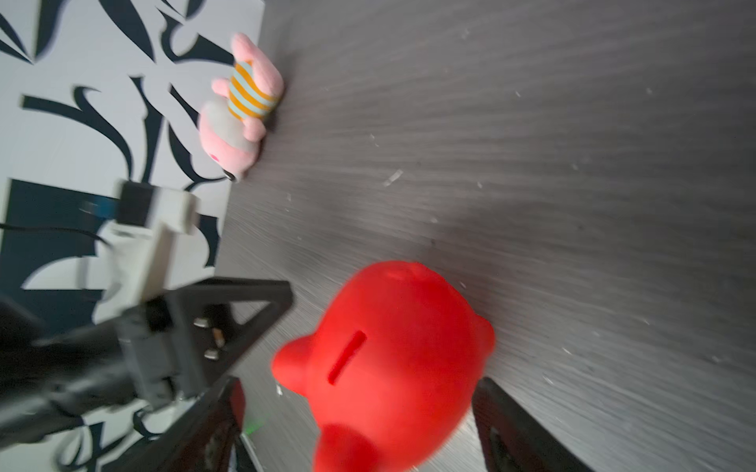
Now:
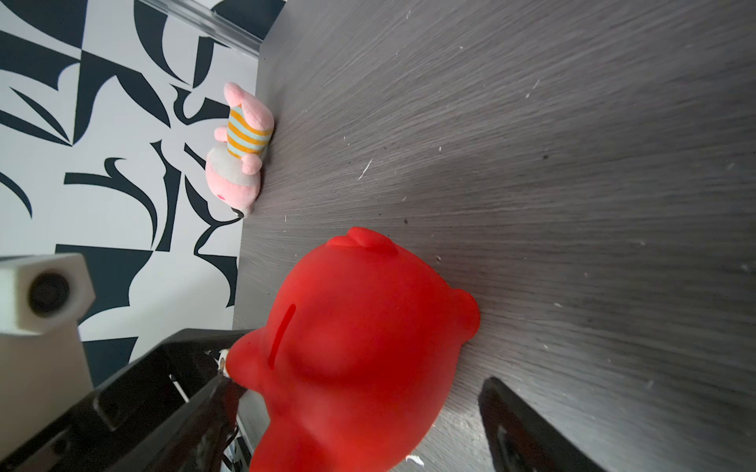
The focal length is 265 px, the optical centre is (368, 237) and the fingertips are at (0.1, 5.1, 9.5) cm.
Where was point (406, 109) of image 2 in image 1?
[448, 133]
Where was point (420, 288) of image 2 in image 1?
[463, 324]
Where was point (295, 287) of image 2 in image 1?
[358, 313]
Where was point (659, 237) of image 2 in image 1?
[659, 321]
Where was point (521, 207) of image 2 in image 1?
[550, 263]
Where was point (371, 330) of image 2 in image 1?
[430, 362]
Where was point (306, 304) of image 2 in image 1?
[374, 333]
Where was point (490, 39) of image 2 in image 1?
[549, 98]
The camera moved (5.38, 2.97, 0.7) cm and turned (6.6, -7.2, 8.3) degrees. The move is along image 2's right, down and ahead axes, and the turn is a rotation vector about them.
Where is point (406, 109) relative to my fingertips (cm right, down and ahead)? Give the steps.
Same point in image 1: (448, 133)
Lens distortion: small
Corrected for the turn = (448, 133) rotated by (-6.6, 7.2, -8.3) degrees = (468, 150)
Disparity in x = 468 − 406 = 62 px
Pixels from centre = 468 − 368 = 100 px
Depth = (focal length × move right − pixels from centre × move ahead) / disparity = (265 × 5.38 − 100 × 0.7) / 62 = (1425.7 − 70) / 62 = 1355.7 / 62 = 21.9 cm
Right of the camera ≈ 3.1 cm
Down from the camera ≈ -9.9 cm
From the fingertips = (right, down, depth) − fingertips = (3.1, -9.9, 21.9) − (0.1, 5.1, 9.5) = (3.0, -15.0, 12.4) cm
Between the fingers? no
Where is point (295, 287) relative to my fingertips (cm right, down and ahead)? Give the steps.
Same point in image 1: (358, 313)
Lens distortion: small
Corrected for the turn = (358, 313) rotated by (-6.6, 7.2, -8.3) degrees = (405, 346)
Disparity in x = 405 − 295 = 110 px
Pixels from centre = 405 − 368 = 37 px
Depth = (focal length × move right − pixels from centre × move ahead) / disparity = (265 × 5.38 − 37 × 0.7) / 110 = (1425.7 − 25.9) / 110 = 1399.8 / 110 = 12.7 cm
Right of the camera ≈ -3.5 cm
Down from the camera ≈ 2.2 cm
From the fingertips = (right, down, depth) − fingertips = (-3.5, 2.2, 12.7) − (0.1, 5.1, 9.5) = (-3.6, -2.9, 3.2) cm
Between the fingers? no
